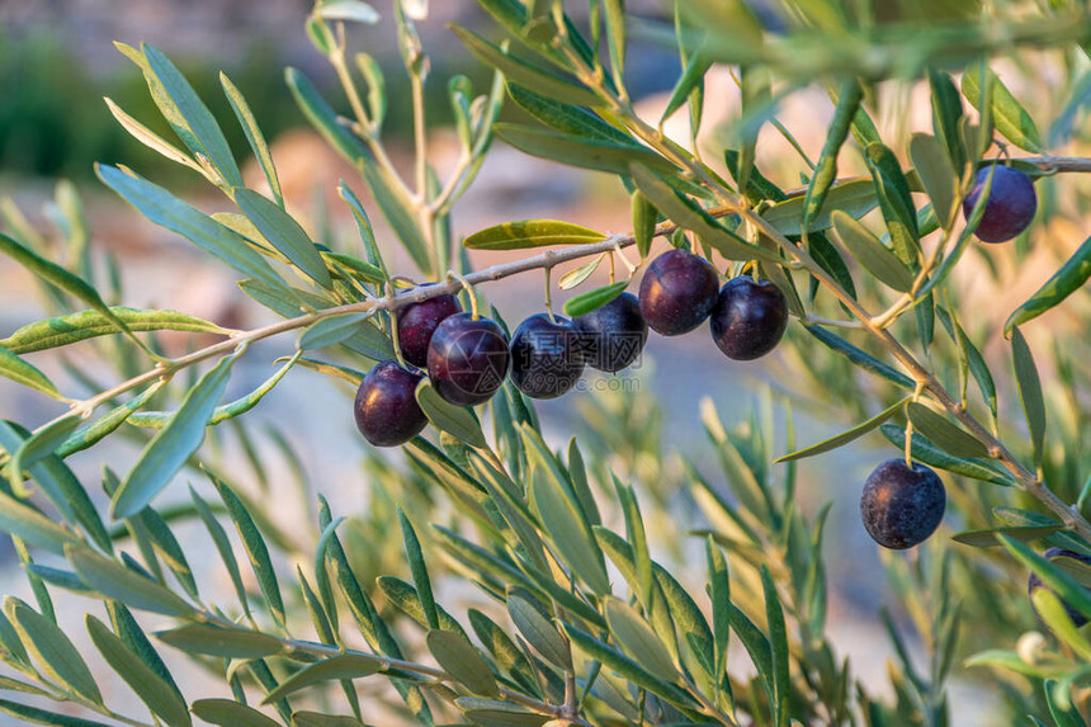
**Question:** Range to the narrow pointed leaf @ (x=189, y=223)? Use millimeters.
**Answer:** Approximately 291 millimeters.

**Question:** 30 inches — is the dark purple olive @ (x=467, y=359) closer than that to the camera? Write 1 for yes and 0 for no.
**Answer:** 1

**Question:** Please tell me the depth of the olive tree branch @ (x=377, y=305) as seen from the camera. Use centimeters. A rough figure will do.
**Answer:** 30 centimeters, roughly.

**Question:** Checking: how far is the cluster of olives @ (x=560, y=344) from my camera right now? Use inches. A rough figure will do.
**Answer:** That's 12 inches.

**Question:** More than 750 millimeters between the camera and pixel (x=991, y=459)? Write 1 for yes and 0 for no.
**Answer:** 0

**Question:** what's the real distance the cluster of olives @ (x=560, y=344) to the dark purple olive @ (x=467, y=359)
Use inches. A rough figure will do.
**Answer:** The distance is about 1 inch.

